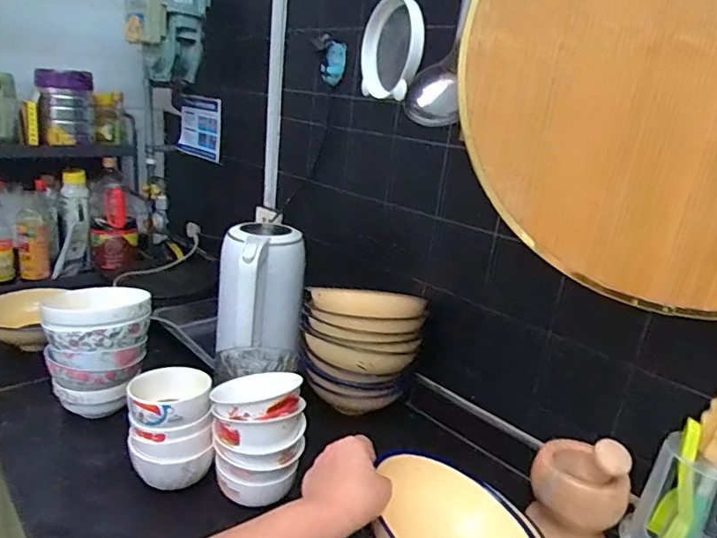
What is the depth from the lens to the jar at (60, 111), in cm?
124.7
